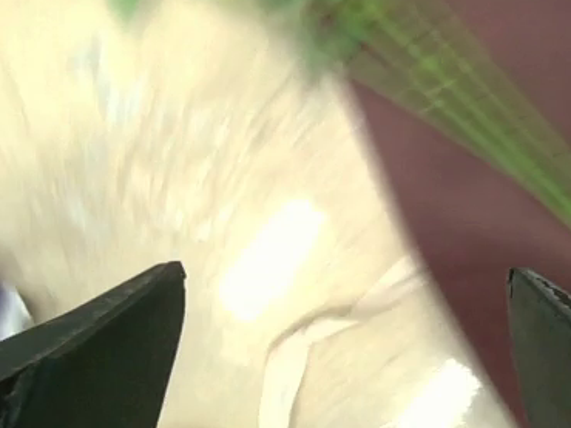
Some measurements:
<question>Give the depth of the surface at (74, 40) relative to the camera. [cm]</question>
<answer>39.3</answer>
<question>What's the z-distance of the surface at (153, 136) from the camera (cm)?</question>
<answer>38.8</answer>
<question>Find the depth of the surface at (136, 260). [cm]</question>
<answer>39.5</answer>
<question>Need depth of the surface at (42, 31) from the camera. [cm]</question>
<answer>39.7</answer>
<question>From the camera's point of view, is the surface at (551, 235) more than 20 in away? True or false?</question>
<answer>false</answer>
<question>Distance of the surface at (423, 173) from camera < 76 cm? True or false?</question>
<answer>true</answer>
